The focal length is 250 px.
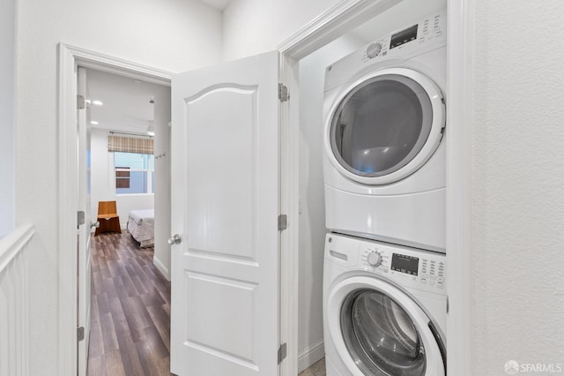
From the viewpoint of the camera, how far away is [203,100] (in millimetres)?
1606

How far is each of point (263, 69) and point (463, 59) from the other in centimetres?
100

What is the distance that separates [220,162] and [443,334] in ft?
4.44

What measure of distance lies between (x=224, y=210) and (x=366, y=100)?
1015 millimetres

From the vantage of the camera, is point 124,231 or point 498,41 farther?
point 124,231

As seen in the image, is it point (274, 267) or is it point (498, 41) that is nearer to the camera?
point (498, 41)

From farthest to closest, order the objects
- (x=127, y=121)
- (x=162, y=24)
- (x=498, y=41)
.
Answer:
1. (x=127, y=121)
2. (x=162, y=24)
3. (x=498, y=41)

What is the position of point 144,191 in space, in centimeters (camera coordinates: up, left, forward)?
(-12, 405, 725)

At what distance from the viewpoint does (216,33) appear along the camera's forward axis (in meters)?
2.06

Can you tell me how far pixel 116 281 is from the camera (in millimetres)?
3291

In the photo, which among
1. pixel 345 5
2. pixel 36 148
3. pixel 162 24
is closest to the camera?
pixel 345 5

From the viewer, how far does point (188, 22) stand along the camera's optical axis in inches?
74.8

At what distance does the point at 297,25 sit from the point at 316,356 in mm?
2243

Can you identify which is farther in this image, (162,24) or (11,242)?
(162,24)

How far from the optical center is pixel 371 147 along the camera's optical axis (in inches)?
47.6

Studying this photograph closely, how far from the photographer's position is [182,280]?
5.52 feet

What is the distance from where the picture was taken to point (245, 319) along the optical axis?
1.48m

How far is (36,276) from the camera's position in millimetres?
1386

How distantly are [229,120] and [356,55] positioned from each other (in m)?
0.79

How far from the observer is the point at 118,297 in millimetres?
2832

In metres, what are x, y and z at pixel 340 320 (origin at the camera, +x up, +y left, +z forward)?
(-0.68, -0.30, 1.26)

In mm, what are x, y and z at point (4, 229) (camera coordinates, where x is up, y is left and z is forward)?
(-283, 1873, 1668)

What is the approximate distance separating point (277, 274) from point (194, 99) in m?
1.24
